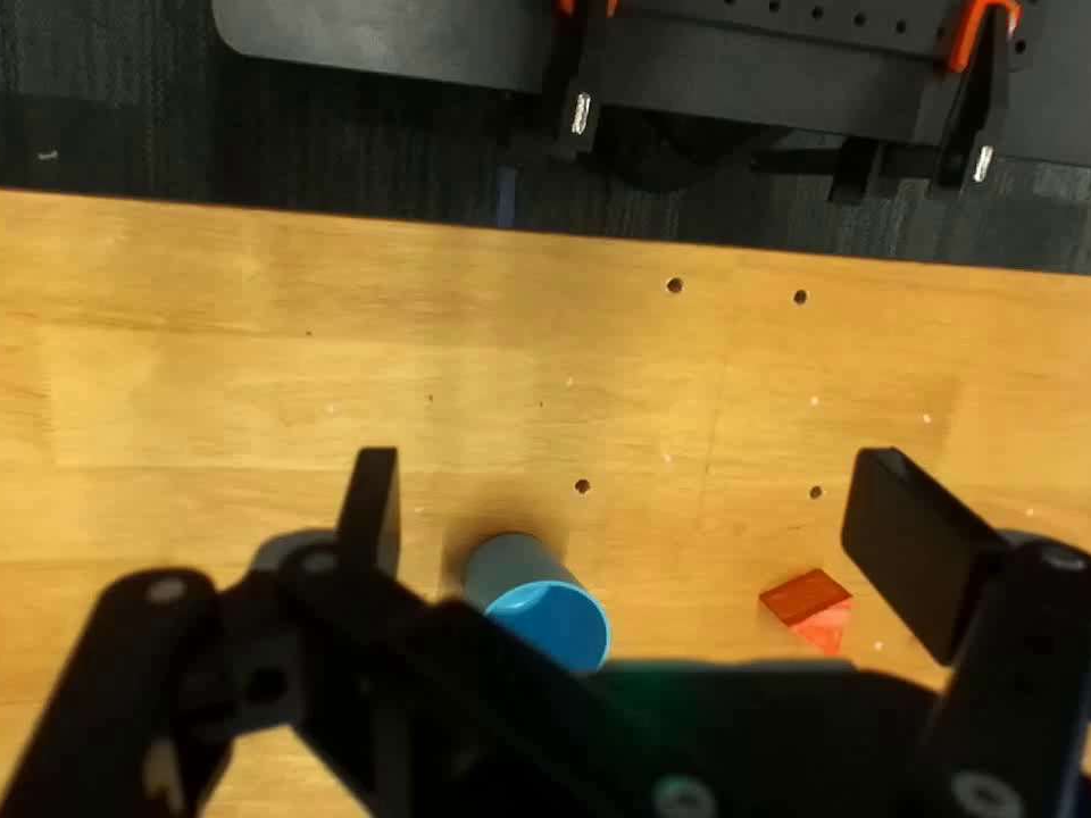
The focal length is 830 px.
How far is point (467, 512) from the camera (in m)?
0.516
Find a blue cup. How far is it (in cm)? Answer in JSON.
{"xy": [556, 623], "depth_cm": 51.9}
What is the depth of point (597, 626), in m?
0.481
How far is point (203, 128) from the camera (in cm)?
110.9
